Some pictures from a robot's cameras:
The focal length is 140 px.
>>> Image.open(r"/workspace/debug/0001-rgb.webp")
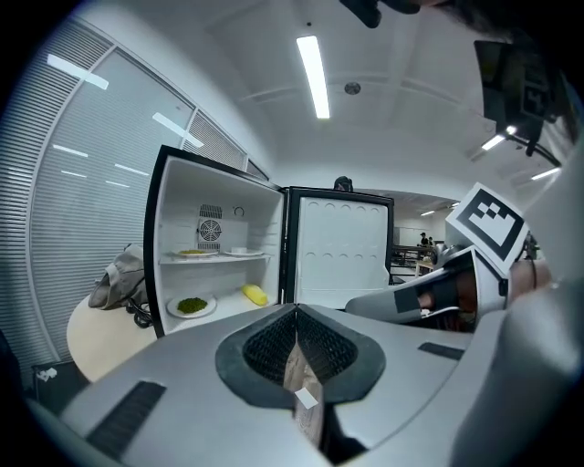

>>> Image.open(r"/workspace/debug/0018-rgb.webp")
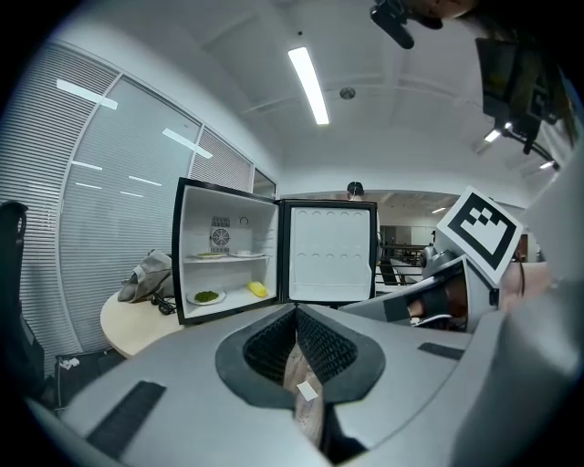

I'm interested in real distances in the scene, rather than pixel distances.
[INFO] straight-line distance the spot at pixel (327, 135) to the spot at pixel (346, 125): 48.5cm.
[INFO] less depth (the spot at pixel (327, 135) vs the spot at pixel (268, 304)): The spot at pixel (268, 304).
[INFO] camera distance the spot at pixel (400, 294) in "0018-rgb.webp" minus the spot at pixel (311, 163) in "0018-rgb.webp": -277.3cm.
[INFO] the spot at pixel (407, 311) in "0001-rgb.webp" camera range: 8.1cm.
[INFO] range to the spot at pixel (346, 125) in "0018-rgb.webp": 245.0cm.
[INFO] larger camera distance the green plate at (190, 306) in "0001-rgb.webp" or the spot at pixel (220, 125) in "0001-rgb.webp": The spot at pixel (220, 125) in "0001-rgb.webp".
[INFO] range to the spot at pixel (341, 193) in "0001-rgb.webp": 46.7cm.
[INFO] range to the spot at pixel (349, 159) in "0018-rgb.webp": 256.4cm.
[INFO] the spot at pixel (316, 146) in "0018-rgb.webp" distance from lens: 282.1cm.
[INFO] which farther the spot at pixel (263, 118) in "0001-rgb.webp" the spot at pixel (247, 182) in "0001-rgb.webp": The spot at pixel (263, 118) in "0001-rgb.webp".
